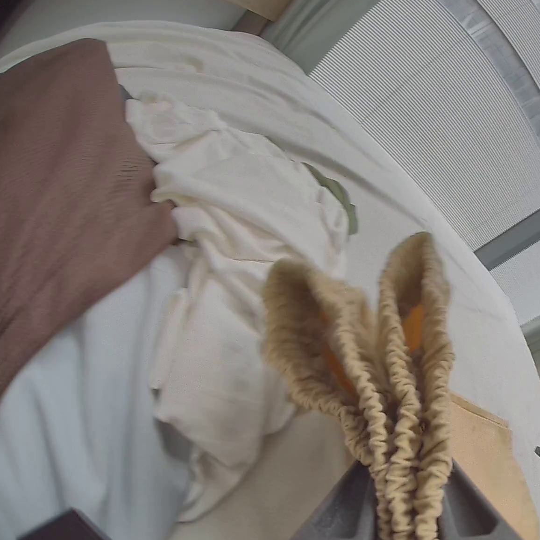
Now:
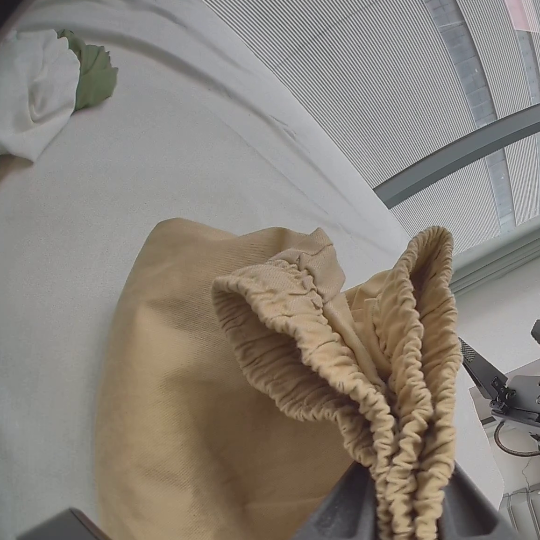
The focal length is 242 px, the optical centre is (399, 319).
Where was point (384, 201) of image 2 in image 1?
[485, 264]
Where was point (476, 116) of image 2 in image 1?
out of view
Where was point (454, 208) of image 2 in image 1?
out of view
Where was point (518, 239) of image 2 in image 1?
out of view
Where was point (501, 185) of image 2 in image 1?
out of view
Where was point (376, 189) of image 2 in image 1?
[477, 253]
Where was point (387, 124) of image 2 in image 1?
[486, 196]
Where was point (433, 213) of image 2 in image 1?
[528, 272]
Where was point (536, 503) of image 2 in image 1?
out of view
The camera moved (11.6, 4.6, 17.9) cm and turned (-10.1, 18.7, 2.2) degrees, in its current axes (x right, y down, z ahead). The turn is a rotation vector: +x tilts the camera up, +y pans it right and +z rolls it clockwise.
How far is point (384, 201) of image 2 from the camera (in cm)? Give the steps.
Same point in image 1: (485, 264)
Lens distortion: too large to triangulate
Depth ≈ 122.6 cm
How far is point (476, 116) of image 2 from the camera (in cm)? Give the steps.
Same point in image 1: out of view, so can't triangulate
Depth ≈ 101.1 cm
